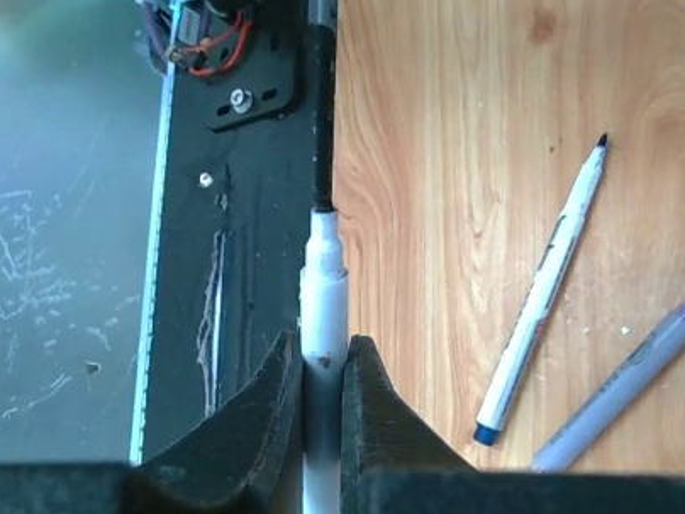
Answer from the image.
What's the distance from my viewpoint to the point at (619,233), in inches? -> 10 inches
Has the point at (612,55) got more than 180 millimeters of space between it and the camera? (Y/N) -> Y
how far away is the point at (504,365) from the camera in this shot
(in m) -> 0.26 meters
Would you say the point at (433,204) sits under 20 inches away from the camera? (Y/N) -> Y
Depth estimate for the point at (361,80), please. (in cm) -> 35 centimeters
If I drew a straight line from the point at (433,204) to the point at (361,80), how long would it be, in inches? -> 3 inches
